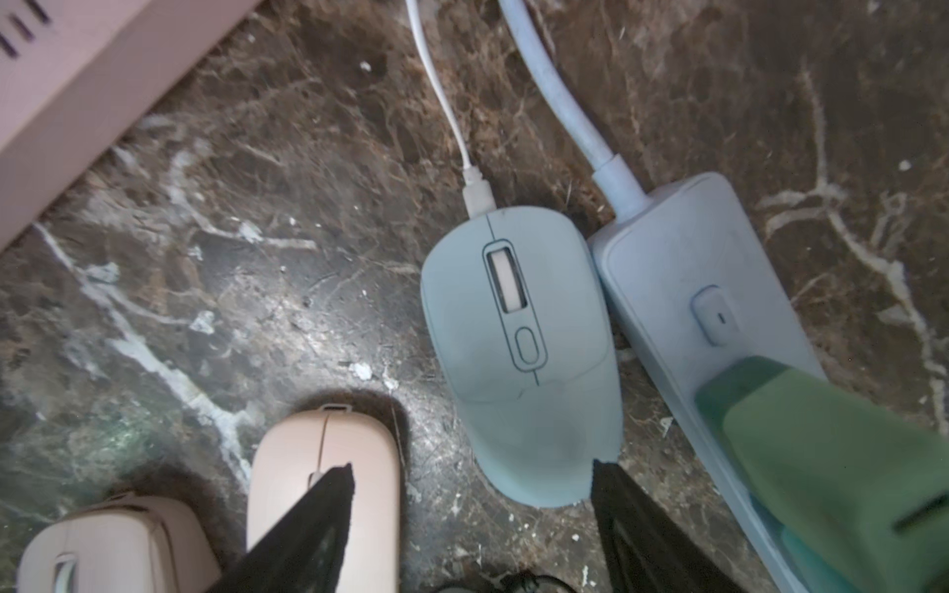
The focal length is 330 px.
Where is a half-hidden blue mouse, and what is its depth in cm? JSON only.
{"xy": [512, 295], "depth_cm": 10.2}
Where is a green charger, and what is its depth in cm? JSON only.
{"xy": [841, 468], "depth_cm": 7.0}
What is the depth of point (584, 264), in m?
0.107
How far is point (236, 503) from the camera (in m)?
0.145
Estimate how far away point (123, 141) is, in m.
0.118
